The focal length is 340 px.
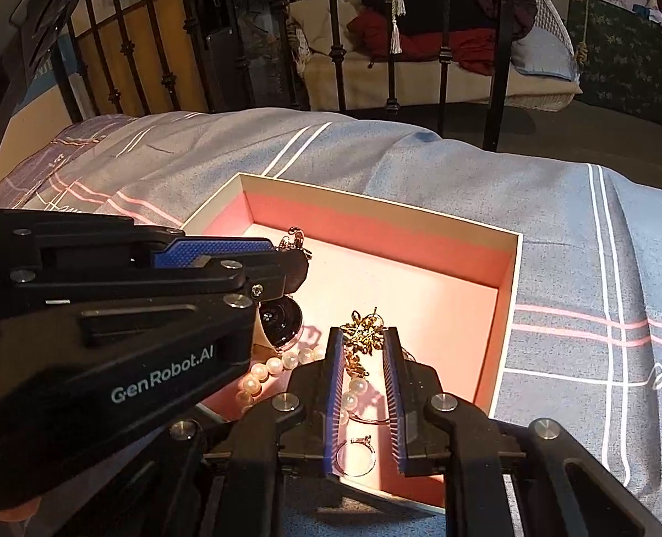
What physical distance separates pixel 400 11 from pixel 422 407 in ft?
2.302

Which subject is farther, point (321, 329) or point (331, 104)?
point (331, 104)

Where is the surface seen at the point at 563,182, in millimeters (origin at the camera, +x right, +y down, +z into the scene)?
(213, -78, 251)

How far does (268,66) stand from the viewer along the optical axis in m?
1.649

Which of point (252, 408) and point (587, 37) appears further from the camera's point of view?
point (587, 37)

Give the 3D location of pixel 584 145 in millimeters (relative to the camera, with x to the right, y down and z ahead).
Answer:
(1199, -576, 1202)

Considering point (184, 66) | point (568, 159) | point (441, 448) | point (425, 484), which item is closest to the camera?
point (441, 448)

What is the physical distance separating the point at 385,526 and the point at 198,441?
4.34 inches

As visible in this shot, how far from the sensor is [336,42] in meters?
0.587

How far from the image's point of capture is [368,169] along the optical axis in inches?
11.32

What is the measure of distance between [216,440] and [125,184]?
0.366m

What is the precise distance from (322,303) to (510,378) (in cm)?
12.2

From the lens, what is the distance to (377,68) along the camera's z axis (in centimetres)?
99.9

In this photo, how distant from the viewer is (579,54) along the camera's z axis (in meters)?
0.817

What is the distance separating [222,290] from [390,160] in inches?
9.59

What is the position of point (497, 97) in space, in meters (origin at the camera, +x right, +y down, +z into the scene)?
(0.347, -0.362, 0.587)

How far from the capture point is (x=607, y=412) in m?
0.130

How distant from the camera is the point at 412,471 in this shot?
2.62 inches

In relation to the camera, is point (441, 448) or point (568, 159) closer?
point (441, 448)

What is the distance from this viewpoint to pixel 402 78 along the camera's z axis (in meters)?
0.989

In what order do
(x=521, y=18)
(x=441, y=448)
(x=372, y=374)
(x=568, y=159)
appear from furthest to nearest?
(x=568, y=159) → (x=521, y=18) → (x=372, y=374) → (x=441, y=448)

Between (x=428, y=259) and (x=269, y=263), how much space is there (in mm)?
123

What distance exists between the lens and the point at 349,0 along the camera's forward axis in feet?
3.737
